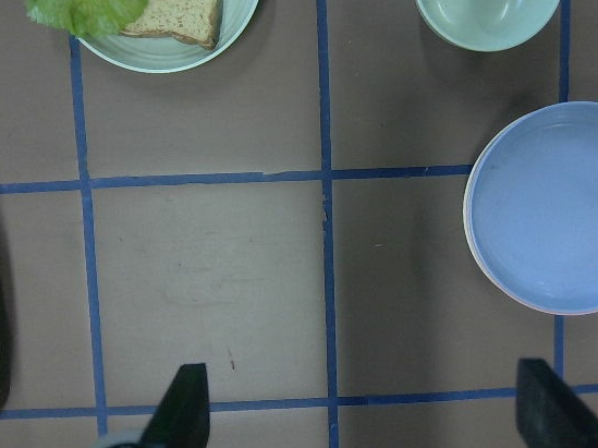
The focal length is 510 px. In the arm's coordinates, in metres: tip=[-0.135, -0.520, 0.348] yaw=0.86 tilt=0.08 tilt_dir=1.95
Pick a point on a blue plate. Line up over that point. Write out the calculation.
Blue plate: at (564, 194)
Where the gripper would land: (323, 232)
Gap right in the image ≈ 0.243 m
Gap up in the image ≈ 0.034 m
Image right, in the arm's axes = (cos(yaw), sin(yaw)) = (cos(0.86), sin(0.86)) = (0.652, 0.758)
Image up, in the arm's axes = (-sin(yaw), cos(yaw)) = (-0.758, 0.652)
Move = gap right × image right + gap up × image up = 0.243 × (0.652, 0.758) + 0.034 × (-0.758, 0.652) = (0.133, 0.206) m
New position = tip + move = (-0.135, -0.520) + (0.133, 0.206) = (-0.002, -0.314) m
Length of the move = √(0.133² + 0.206²) = 0.245 m
Already lined up (within 0.02 m)? 0.245 ≥ 0.02, so no
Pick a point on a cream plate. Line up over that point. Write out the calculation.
Cream plate: at (156, 53)
Where the gripper would land: (323, 232)
Gap right in the image ≈ -0.156 m
Gap up in the image ≈ 0.177 m
Image right, in the arm's axes = (cos(yaw), sin(yaw)) = (cos(0.86), sin(0.86)) = (0.652, 0.758)
Image up, in the arm's axes = (-sin(yaw), cos(yaw)) = (-0.758, 0.652)
Move = gap right × image right + gap up × image up = -0.156 × (0.652, 0.758) + 0.177 × (-0.758, 0.652) = (-0.236, -0.003) m
New position = tip + move = (-0.135, -0.520) + (-0.236, -0.003) = (-0.371, -0.523) m
Length of the move = √((-0.236)² + (-0.003)²) = 0.236 m
Already lined up (within 0.02 m)? 0.236 ≥ 0.02, so no
